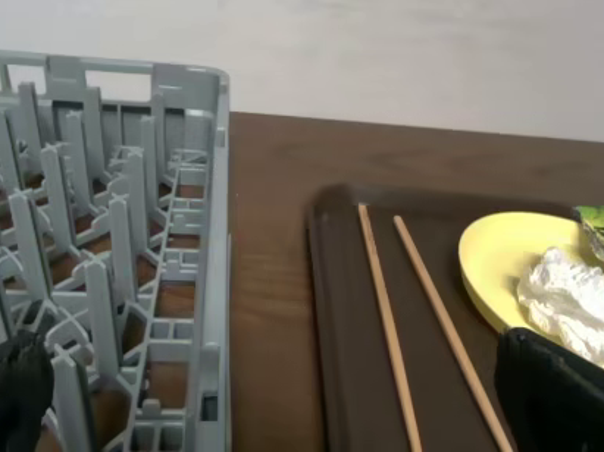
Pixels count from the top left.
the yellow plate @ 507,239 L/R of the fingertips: right
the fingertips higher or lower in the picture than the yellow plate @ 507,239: lower
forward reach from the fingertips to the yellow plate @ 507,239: 10.9 in
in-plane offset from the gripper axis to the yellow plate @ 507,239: right 8.1 in and down 5.8 in
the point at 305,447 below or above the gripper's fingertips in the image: below
